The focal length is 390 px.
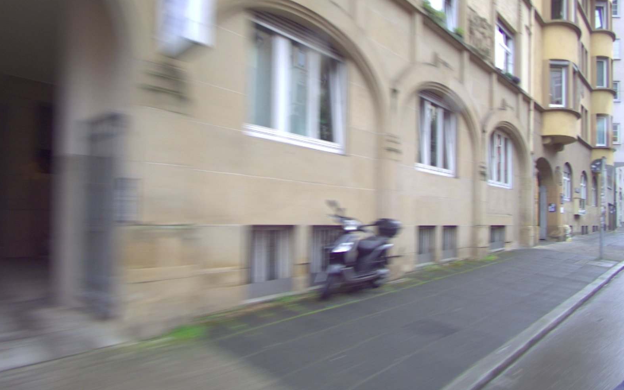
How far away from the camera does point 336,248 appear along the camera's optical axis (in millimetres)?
5726

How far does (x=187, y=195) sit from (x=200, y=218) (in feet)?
1.32

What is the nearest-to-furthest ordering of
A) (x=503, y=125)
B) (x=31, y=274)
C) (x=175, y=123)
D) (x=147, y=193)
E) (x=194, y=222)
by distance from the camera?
(x=147, y=193) < (x=175, y=123) < (x=194, y=222) < (x=31, y=274) < (x=503, y=125)

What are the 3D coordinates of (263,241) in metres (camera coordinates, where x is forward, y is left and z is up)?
(5.38, 0.67, -0.61)

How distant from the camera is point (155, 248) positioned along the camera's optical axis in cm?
391

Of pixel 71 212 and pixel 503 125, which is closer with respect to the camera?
pixel 71 212

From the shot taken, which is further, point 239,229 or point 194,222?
point 239,229

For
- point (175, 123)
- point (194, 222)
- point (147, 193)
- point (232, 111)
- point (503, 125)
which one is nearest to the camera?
point (147, 193)

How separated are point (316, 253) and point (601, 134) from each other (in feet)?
78.7

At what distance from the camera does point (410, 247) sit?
26.2 feet

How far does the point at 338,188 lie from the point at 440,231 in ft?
12.1

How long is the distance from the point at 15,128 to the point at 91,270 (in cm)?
551

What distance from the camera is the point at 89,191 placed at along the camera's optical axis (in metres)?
4.54

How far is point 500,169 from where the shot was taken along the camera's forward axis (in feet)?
43.6

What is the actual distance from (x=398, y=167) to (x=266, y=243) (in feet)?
10.3

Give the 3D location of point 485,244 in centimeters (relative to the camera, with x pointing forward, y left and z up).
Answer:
(1035, -446, -124)

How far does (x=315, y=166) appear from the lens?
599 centimetres

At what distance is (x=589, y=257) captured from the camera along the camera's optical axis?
11.3m

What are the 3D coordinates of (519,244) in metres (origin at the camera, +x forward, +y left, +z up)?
(13.39, -6.90, -1.59)

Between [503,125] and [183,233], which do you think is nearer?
[183,233]

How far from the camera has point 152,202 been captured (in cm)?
394

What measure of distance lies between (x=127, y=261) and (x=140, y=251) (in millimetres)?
226

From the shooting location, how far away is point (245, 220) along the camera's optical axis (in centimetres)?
500
